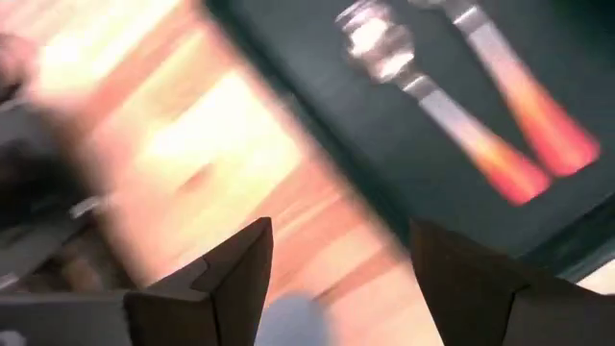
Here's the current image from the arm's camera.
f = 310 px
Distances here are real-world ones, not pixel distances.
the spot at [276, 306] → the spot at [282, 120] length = 15.0 centimetres
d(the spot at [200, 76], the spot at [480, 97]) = 21.7 centimetres
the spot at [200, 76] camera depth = 25.8 centimetres
